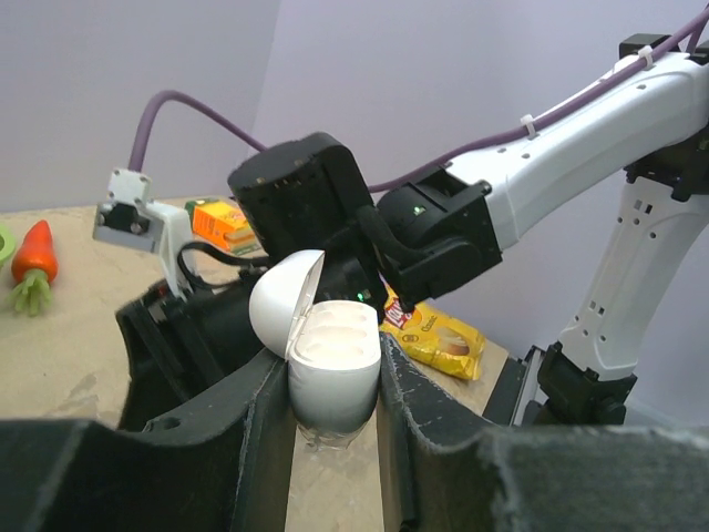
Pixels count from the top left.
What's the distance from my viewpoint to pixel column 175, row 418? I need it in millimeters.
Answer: 75 millimeters.
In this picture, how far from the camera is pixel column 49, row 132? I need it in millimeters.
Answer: Pixel column 49, row 132 sits about 623 millimeters away.
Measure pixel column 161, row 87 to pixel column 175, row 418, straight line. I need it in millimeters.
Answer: Looks like 811 millimeters.
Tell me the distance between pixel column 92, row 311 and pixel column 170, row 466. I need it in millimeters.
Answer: Estimated: 533 millimeters.
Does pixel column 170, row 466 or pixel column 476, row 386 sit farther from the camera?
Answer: Pixel column 476, row 386 is further.
